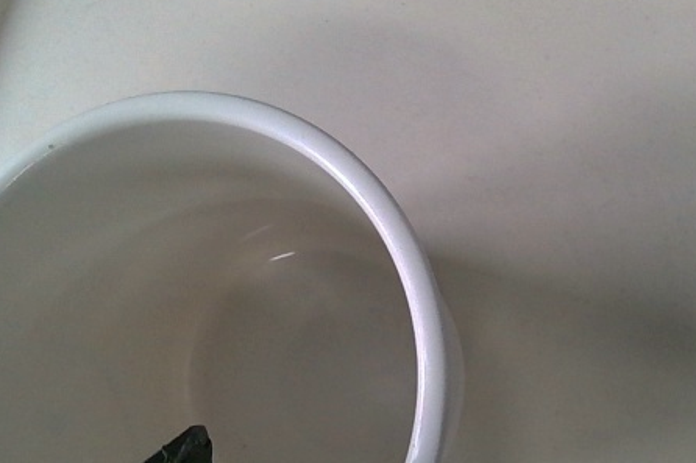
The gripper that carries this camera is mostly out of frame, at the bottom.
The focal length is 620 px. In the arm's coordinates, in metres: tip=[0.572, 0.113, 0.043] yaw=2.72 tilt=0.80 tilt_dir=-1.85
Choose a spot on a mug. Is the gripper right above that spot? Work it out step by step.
Mug: pixel (83, 301)
Spot straight below the gripper: (467, 447)
Gap right in the picture ~ -0.082 m
Gap up in the picture ~ 0.030 m
Picture right, in the arm's axes = (cos(yaw), sin(yaw)) = (cos(2.72), sin(2.72)) = (-0.912, 0.409)
Picture up, in the arm's axes = (-sin(yaw), cos(yaw)) = (-0.409, -0.912)
Move = gap right * picture right + gap up * picture up = -0.082 * (-0.912, 0.409) + 0.030 * (-0.409, -0.912) = (0.063, -0.061) m
Goal = tip + move = (0.572, 0.113) + (0.063, -0.061) = (0.635, 0.052) m
Length of the move = sqrt(0.063**2 + (-0.061)**2) = 0.088 m
Lined up (within 0.02 m)? 0.088 >= 0.02, so no
